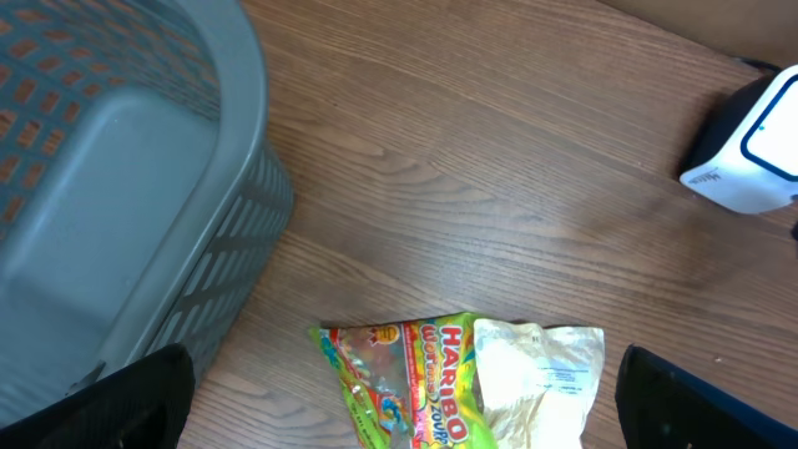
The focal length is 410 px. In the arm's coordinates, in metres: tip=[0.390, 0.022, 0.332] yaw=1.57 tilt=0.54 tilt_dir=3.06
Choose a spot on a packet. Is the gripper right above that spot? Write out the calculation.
Packet: at (403, 363)
Going straight down, the gripper lands at: (386, 282)
Gap right in the picture ~ 0.016 m
Gap up in the picture ~ -0.074 m
Picture right, in the arm's axes = (cos(yaw), sin(yaw)) = (cos(1.57), sin(1.57)) = (0.001, 1.000)
Picture up, in the arm's axes = (-sin(yaw), cos(yaw)) = (-1.000, 0.001)
Move = gap right * picture right + gap up * picture up = 0.016 * (0.001, 1.000) + (-0.074) * (-1.000, 0.001) = (0.074, 0.016) m
Goal = tip + move = (0.390, 0.022) + (0.074, 0.016) = (0.464, 0.038) m
Distance to move = sqrt(0.074**2 + 0.016**2) = 0.076 m
Lined up (within 0.02 m)? 0.076 >= 0.02, so no
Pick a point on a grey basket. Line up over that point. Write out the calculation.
Grey basket: at (147, 197)
Going straight down, the gripper lands at: (386, 282)
Gap right in the picture ~ -0.258 m
Gap up in the picture ~ 0.089 m
Picture right, in the arm's axes = (cos(yaw), sin(yaw)) = (cos(1.57), sin(1.57)) = (0.001, 1.000)
Picture up, in the arm's axes = (-sin(yaw), cos(yaw)) = (-1.000, 0.001)
Move = gap right * picture right + gap up * picture up = -0.258 * (0.001, 1.000) + 0.089 * (-1.000, 0.001) = (-0.089, -0.258) m
Goal = tip + move = (0.390, 0.022) + (-0.089, -0.258) = (0.301, -0.236) m
Distance to move = sqrt((-0.089)**2 + (-0.258)**2) = 0.273 m
Lined up to begin with (within 0.02 m)? 0.273 >= 0.02, so no
